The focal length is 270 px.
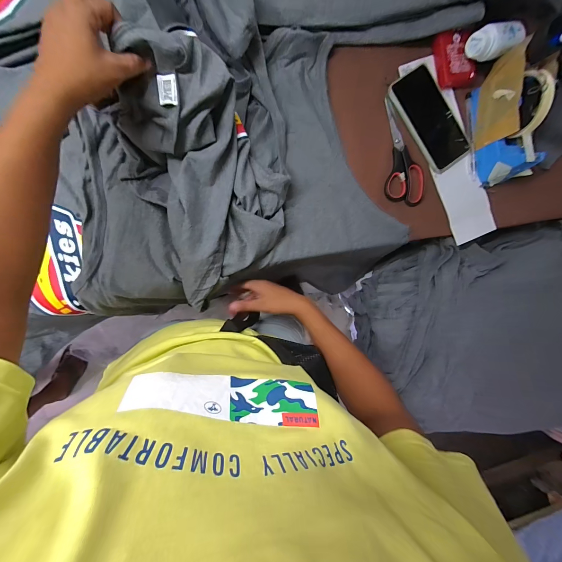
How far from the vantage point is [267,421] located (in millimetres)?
214

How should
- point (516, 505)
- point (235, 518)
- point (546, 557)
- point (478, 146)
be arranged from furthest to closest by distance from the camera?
point (516, 505) → point (546, 557) → point (478, 146) → point (235, 518)

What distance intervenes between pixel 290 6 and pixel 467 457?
0.622 metres

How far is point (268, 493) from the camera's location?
0.528 ft

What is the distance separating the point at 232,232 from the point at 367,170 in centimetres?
25.7

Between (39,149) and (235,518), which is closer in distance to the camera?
(235,518)

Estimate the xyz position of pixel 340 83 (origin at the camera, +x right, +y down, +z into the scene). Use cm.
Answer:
(9.8, -32.2, 44.4)

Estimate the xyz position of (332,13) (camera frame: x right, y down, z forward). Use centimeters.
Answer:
(7.7, -40.0, 40.5)

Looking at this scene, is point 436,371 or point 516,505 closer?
point 436,371

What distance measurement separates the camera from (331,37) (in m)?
0.420

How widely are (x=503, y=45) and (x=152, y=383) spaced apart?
2.162 feet

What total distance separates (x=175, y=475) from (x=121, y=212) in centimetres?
37.3

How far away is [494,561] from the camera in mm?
167

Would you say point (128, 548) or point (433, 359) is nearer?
point (128, 548)

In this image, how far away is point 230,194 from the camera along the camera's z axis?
0.398 metres

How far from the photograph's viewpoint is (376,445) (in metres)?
0.236

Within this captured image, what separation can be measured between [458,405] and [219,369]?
0.550 meters

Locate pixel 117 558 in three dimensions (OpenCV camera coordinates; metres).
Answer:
(-0.067, 0.113, 0.111)

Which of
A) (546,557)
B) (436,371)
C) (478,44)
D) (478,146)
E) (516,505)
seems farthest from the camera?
(516,505)

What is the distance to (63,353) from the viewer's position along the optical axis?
1248 millimetres

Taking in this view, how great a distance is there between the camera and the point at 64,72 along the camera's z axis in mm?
247

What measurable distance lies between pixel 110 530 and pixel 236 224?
357 millimetres

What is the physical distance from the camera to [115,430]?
156mm
